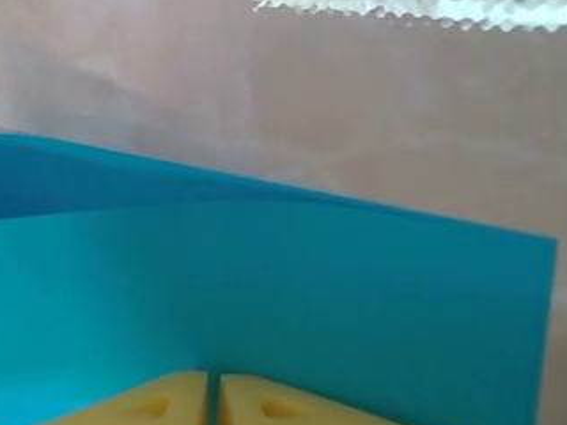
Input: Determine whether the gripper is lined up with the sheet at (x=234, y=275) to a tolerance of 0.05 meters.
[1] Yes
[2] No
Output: 1
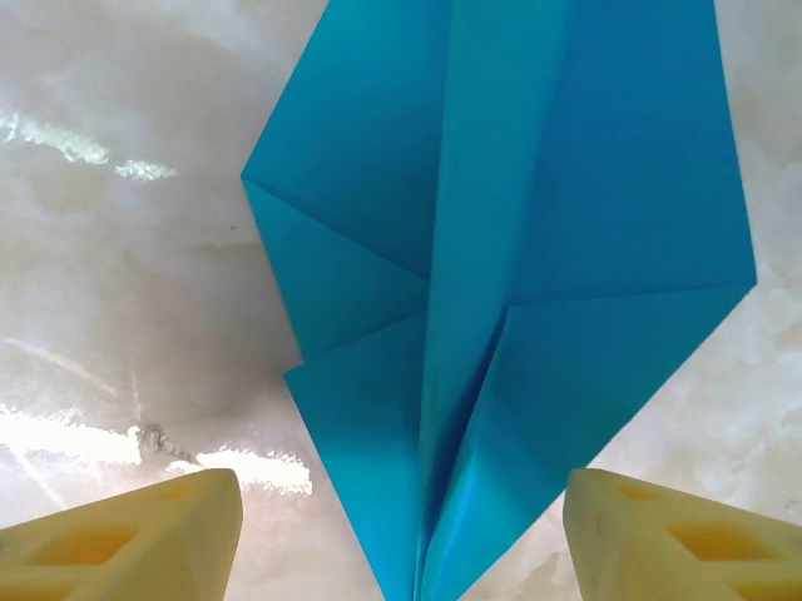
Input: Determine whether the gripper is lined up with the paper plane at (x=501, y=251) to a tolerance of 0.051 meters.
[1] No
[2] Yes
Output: 2
